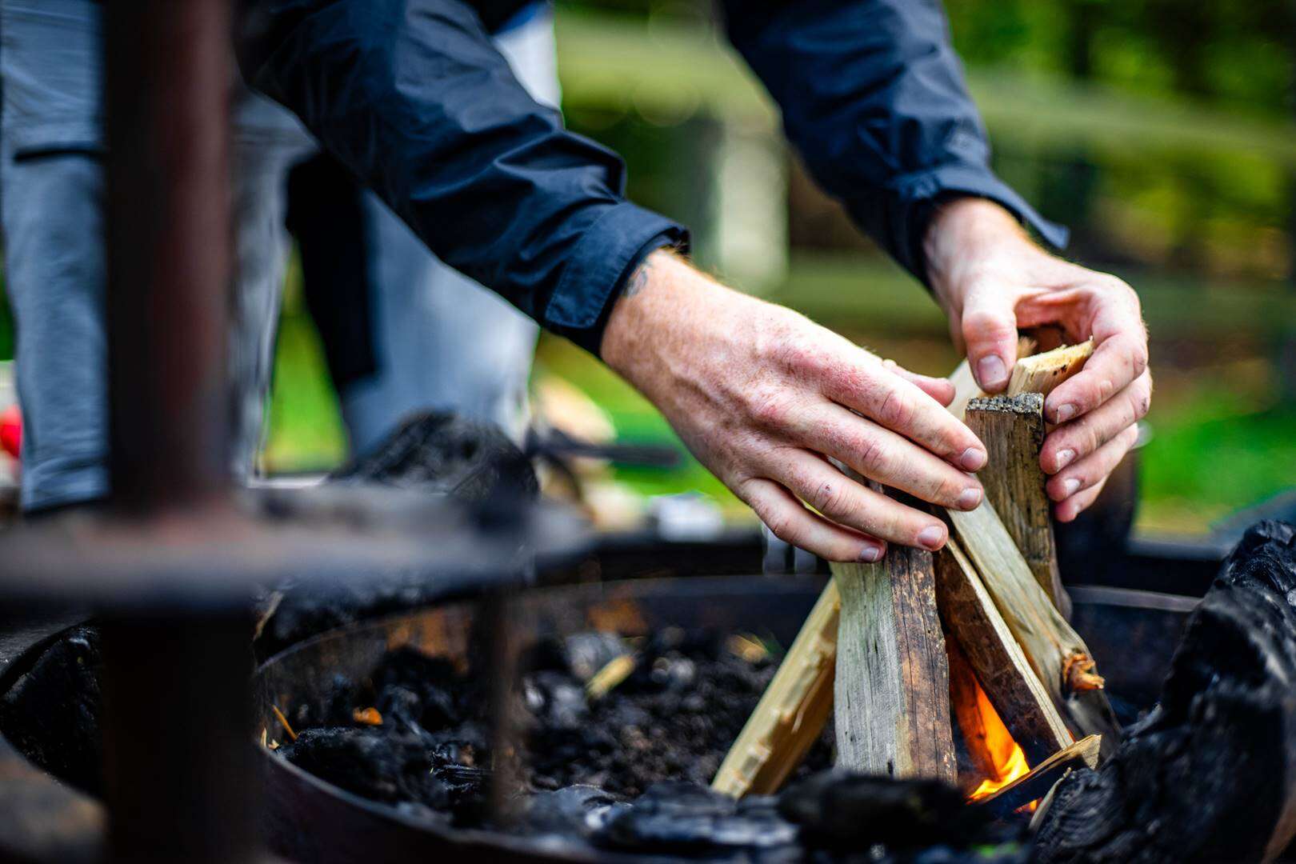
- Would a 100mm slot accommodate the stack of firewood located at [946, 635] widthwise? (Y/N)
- N
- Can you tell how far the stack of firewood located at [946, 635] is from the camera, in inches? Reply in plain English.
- The camera is separated from the stack of firewood located at [946, 635] by 26.7in.
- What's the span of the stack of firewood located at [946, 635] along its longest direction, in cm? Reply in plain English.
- The estimated length of the stack of firewood located at [946, 635] is 24.0cm.
